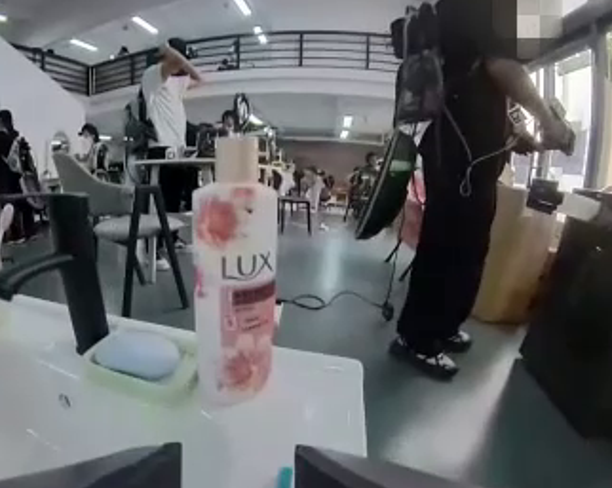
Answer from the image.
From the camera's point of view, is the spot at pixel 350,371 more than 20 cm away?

yes

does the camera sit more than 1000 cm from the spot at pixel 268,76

no

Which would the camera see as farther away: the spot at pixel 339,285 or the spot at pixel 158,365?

the spot at pixel 339,285

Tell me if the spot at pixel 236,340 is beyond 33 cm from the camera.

no

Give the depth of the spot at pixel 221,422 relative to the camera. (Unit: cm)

20.0 cm

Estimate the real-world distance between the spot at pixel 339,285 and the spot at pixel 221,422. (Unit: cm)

181.0 cm

